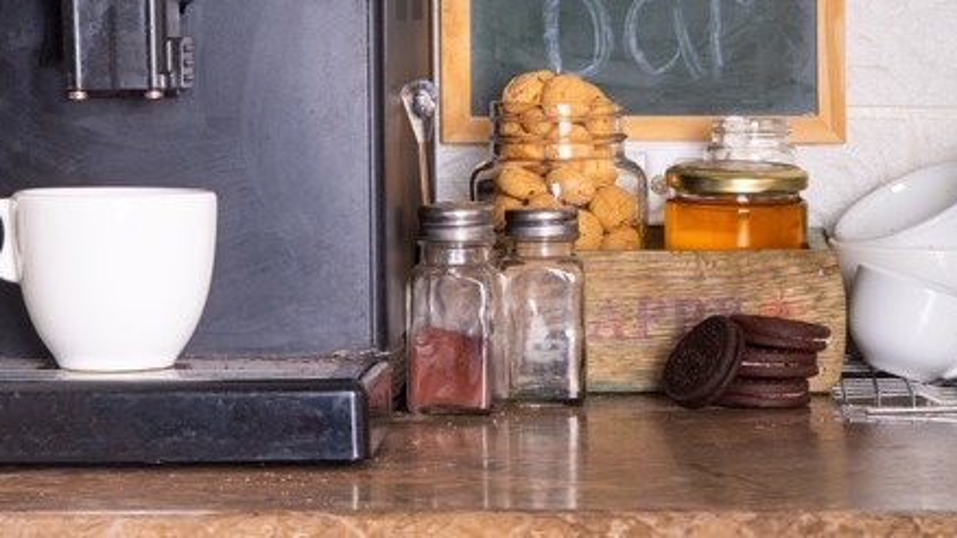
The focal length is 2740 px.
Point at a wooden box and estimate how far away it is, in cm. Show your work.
Location: (700, 291)
Edge pixels: (586, 320), (842, 285)
Apparent size = sqrt((842 - 586)**2 + (320 - 285)**2) = 258 px
True size ~ 11.4 cm
Distance from the camera = focal length * true size / apparent size = 2740 * 11.4 / 258 = 121.1 cm
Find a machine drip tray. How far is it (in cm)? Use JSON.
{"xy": [103, 412], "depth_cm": 106.3}
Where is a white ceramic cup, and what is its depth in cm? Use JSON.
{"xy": [101, 267], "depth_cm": 108.1}
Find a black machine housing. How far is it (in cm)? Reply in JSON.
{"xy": [219, 9], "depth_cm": 114.0}
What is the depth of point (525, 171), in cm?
125.3
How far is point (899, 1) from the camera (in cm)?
137.3
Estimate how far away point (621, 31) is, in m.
1.37
